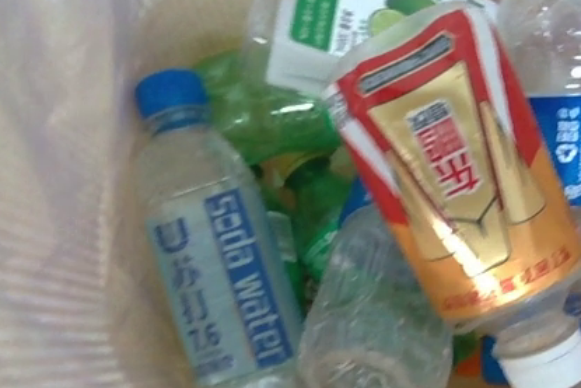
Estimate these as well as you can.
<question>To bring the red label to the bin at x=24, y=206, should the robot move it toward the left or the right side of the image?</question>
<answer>left</answer>
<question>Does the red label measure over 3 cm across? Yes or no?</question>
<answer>yes</answer>
